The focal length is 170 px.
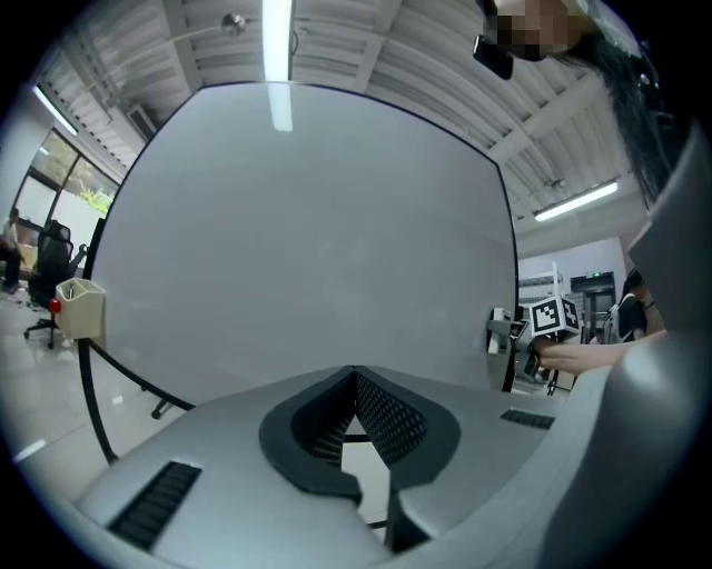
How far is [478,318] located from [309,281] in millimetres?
397

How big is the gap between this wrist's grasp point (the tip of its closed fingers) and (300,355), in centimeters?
17.7

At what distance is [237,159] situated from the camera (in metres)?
0.25

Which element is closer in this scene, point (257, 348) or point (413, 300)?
point (257, 348)

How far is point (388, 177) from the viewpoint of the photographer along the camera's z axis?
32.5 cm

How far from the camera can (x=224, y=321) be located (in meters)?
0.23

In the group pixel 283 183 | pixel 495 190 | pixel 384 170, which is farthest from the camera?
pixel 495 190

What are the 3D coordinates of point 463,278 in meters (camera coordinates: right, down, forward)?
(0.248, -0.011, 0.348)

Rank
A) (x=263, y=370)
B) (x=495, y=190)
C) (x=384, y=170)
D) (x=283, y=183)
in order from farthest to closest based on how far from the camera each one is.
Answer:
(x=495, y=190) → (x=384, y=170) → (x=283, y=183) → (x=263, y=370)

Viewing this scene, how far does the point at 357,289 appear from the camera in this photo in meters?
0.28

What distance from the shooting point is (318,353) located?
0.25m

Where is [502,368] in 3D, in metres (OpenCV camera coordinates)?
(0.437, 0.255, 0.373)

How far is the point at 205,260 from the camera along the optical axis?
227mm

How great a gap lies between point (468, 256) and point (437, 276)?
0.12m

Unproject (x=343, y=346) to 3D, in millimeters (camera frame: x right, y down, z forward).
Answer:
(-21, 104, 266)

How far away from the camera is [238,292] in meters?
0.23

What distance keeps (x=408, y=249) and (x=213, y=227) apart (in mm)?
364

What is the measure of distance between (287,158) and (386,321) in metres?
0.37

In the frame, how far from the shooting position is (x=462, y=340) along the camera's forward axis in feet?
1.09

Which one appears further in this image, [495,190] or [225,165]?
[495,190]

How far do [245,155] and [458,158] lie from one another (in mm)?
587

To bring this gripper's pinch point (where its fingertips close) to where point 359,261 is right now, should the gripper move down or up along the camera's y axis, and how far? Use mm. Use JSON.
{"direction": "up", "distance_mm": 91}

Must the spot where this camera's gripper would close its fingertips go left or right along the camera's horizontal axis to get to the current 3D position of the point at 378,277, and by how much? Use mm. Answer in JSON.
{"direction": "right", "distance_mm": 33}

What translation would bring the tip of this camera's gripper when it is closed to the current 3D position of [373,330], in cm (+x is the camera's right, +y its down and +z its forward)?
(2.2, 2.8, 17.2)

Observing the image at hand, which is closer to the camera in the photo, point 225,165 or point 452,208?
point 225,165

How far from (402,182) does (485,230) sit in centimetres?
28.0

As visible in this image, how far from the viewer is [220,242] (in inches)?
9.24
